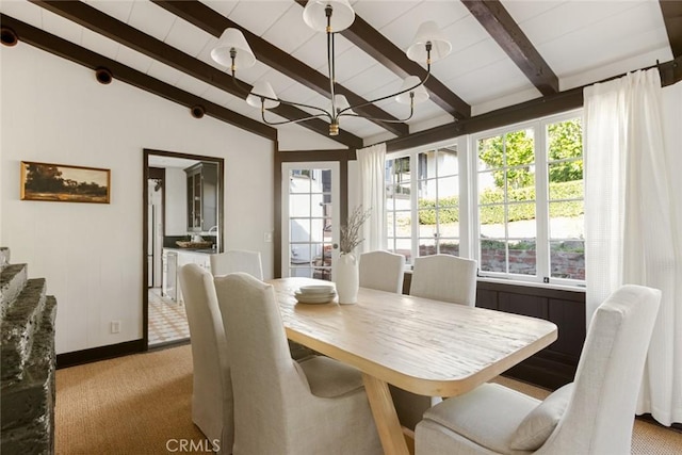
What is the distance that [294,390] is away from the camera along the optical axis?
139 cm

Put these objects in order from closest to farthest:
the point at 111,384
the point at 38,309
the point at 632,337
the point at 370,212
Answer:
the point at 632,337 < the point at 38,309 < the point at 111,384 < the point at 370,212

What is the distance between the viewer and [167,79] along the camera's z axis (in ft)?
11.8

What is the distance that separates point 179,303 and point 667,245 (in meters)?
5.66

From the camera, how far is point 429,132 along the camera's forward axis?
366cm

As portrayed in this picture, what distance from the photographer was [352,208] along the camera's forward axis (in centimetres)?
436

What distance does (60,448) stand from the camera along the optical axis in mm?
1963

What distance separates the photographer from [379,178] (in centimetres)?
407

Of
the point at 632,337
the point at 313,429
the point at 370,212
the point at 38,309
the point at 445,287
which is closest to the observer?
the point at 632,337

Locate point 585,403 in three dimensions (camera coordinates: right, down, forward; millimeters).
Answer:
(660, 474, 951)

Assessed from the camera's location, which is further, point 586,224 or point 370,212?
point 370,212

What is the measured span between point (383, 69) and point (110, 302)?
10.9 ft

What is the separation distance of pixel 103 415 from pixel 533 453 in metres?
2.54

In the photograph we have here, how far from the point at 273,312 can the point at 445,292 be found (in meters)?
1.36

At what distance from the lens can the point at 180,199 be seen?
7039 millimetres

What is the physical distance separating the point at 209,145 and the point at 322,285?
7.99 feet

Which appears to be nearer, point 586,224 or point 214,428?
point 214,428

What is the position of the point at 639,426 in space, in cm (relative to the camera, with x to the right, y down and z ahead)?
(183, 122, 216)

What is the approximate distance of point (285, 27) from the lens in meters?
2.61

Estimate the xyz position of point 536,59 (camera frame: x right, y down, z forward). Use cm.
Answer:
(135, -116, 244)

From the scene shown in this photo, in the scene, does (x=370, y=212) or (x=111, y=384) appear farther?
(x=370, y=212)

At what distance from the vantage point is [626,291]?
1.07 metres

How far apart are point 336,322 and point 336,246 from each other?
2.67 meters
